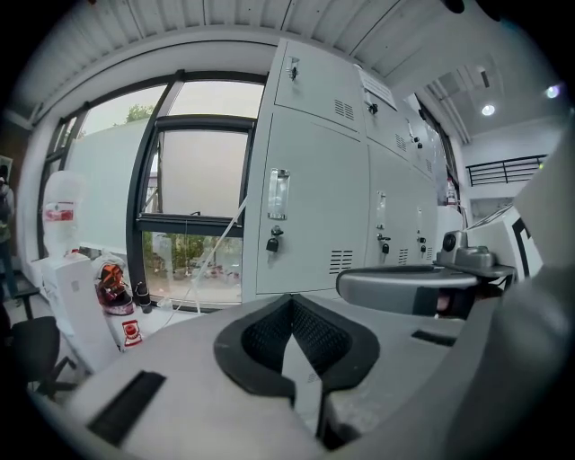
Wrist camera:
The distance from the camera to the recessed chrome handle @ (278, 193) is 28 cm.
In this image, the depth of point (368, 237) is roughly 35 cm.
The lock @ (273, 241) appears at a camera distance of 26 cm.
